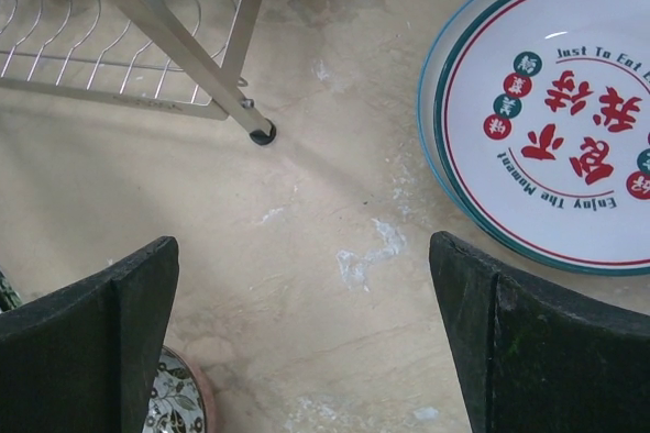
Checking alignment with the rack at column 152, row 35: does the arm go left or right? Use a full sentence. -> Relative to the gripper, the rack at column 152, row 35 is on the left.
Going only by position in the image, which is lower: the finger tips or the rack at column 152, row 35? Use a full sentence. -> The finger tips are lower in the image.
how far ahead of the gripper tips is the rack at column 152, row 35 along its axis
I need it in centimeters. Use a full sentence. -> In the pointing direction, the distance still to close between the jaws and the rack at column 152, row 35 is 12.9 centimeters.
